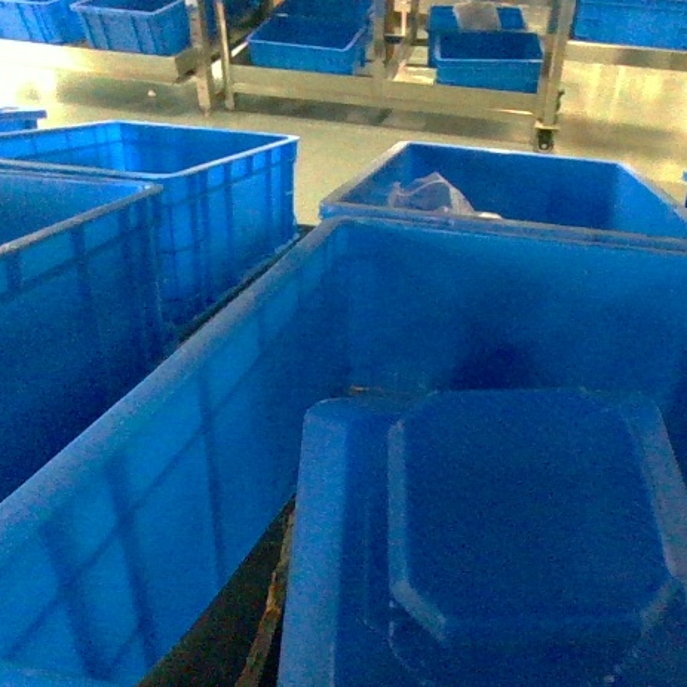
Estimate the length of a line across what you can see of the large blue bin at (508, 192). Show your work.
Real size ≈ 34.2 cm
Endpoints: (353, 178), (683, 208)
Size in pixels = √((683 − 353)² + (208 − 178)²) = 331 px
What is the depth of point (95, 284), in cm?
45.3
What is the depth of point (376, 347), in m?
0.531
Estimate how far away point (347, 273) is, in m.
0.499
